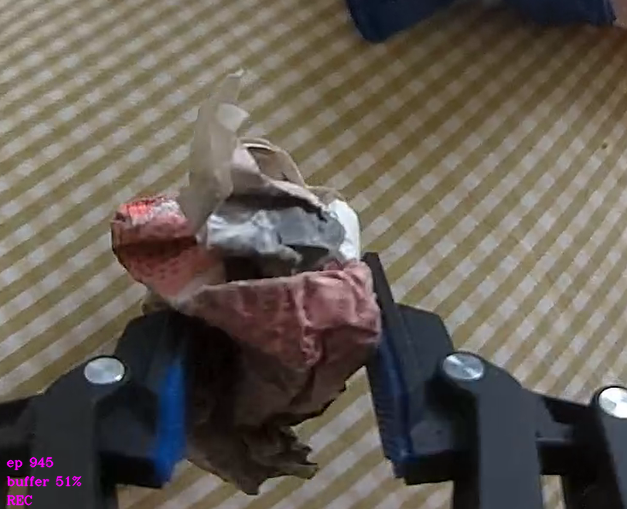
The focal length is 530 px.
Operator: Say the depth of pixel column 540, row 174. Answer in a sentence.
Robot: Pixel column 540, row 174 lies at roughly 0.184 m from the camera.
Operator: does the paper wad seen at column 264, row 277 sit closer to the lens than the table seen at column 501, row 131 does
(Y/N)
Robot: Y
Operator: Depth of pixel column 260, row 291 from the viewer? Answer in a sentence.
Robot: Pixel column 260, row 291 sits 0.087 m from the camera.
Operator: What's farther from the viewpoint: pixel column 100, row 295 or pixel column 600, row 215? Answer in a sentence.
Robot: For pixel column 100, row 295 versus pixel column 600, row 215, the deeper object is pixel column 600, row 215.
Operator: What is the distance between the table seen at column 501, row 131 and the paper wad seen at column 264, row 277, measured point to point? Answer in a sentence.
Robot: As the crow flies, the table seen at column 501, row 131 to the paper wad seen at column 264, row 277 is 0.132 m.
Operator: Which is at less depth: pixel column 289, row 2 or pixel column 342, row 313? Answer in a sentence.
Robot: Of pixel column 289, row 2 and pixel column 342, row 313, nearest the camera position is pixel column 342, row 313.
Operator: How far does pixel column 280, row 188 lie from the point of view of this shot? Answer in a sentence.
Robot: The range from the camera to pixel column 280, row 188 is 0.096 m.
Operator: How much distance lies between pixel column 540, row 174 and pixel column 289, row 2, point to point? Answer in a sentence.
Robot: Measured in 3D, the distance from pixel column 540, row 174 to pixel column 289, row 2 is 0.119 m.
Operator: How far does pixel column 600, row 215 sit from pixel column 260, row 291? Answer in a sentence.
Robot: The Euclidean distance from pixel column 260, row 291 to pixel column 600, row 215 measures 0.154 m.
